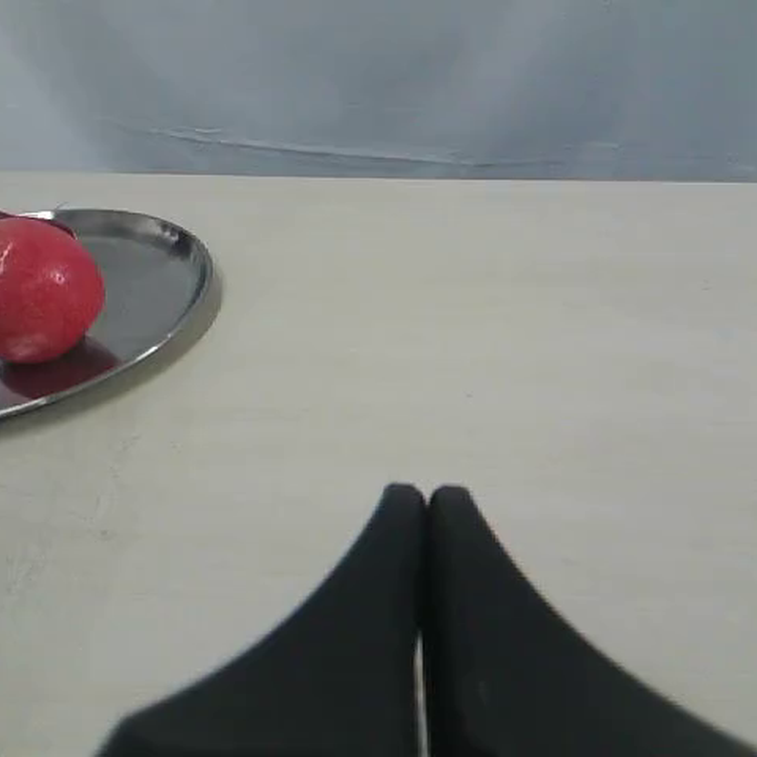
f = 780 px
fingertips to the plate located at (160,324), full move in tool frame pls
left by 15.3 centimetres, then down by 8.2 centimetres, then forward by 36.4 centimetres
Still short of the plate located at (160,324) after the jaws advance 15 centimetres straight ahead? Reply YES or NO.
YES
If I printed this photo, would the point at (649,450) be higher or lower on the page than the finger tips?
higher
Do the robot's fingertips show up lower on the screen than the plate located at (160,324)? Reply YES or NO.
YES
